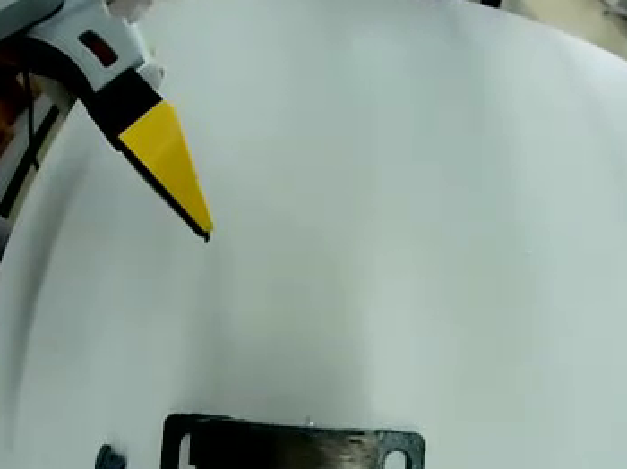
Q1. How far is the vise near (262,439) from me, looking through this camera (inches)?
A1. 5.3

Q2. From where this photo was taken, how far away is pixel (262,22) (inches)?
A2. 14.6

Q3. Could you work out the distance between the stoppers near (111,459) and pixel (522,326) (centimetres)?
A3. 25.0

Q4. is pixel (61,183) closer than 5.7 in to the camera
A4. No

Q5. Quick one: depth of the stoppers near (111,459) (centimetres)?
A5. 15.8

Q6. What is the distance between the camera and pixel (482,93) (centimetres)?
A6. 30.7

